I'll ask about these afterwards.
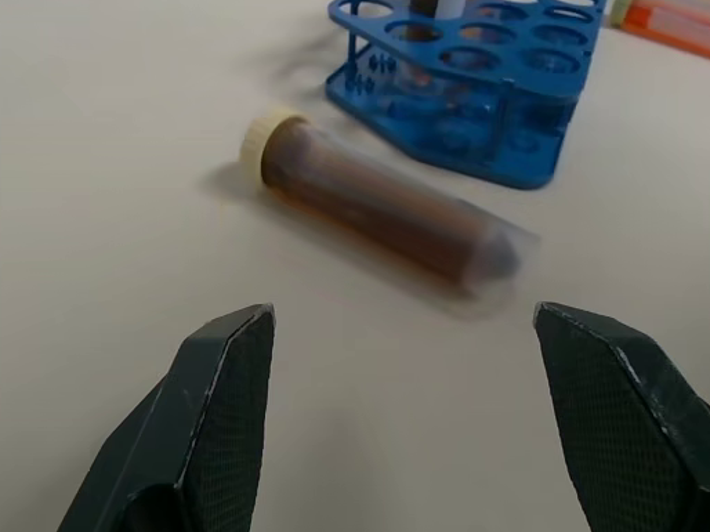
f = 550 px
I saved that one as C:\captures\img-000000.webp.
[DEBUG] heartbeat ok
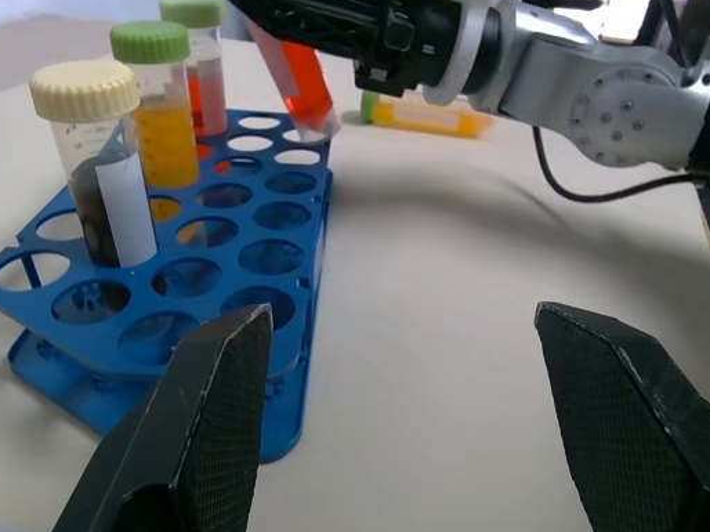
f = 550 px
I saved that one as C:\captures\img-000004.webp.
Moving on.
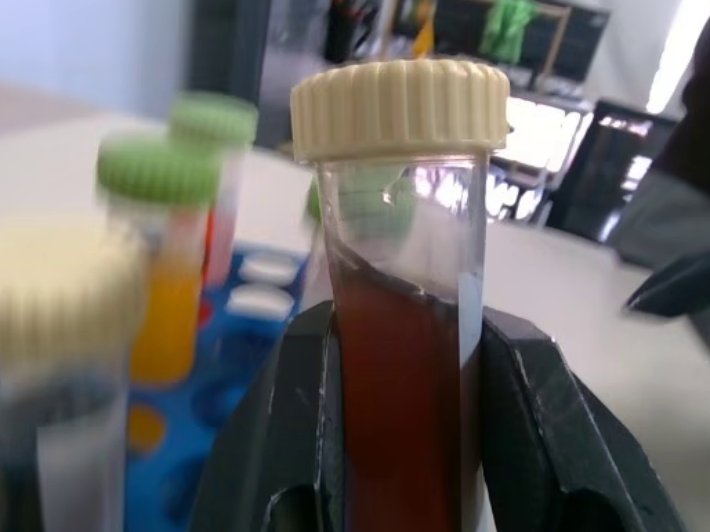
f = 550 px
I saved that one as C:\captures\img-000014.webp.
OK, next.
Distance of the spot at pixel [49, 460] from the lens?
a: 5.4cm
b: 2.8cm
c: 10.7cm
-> c: 10.7cm
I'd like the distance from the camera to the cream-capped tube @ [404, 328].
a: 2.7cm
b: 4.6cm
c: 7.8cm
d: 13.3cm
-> c: 7.8cm
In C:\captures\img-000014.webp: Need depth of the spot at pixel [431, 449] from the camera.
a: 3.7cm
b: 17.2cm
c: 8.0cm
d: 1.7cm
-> c: 8.0cm
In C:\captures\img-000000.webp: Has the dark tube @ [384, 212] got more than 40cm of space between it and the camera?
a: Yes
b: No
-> b: No
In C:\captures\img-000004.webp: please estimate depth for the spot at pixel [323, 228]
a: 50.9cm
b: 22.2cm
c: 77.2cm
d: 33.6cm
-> d: 33.6cm
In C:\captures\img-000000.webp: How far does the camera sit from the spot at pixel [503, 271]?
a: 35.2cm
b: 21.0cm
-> b: 21.0cm
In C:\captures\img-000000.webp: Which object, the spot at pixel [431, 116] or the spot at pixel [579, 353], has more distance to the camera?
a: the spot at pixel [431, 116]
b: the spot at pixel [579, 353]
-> a: the spot at pixel [431, 116]
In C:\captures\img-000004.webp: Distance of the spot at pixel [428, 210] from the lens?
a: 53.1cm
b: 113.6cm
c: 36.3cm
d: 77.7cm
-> c: 36.3cm
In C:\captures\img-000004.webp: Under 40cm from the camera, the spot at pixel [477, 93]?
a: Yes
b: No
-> a: Yes
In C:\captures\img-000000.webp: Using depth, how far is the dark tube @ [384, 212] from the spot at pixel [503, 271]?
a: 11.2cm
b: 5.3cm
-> b: 5.3cm
